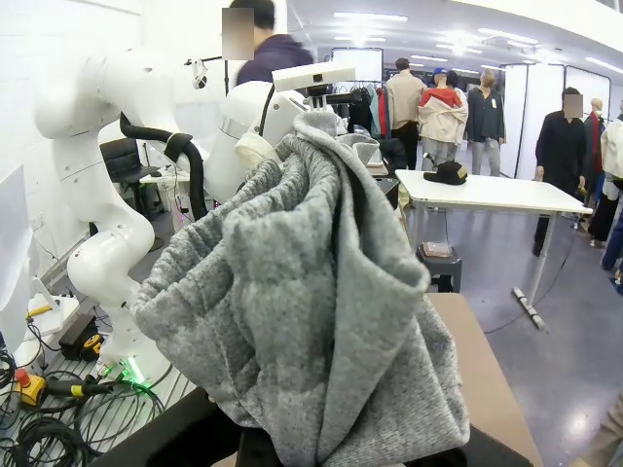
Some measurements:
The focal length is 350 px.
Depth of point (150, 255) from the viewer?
3.04 metres.
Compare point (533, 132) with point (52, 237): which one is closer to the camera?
Point (52, 237).
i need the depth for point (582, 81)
3.51 metres.
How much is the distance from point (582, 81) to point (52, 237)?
6.60 metres.
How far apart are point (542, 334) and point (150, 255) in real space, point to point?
3.25 metres.
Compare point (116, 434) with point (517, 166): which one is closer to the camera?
Point (116, 434).
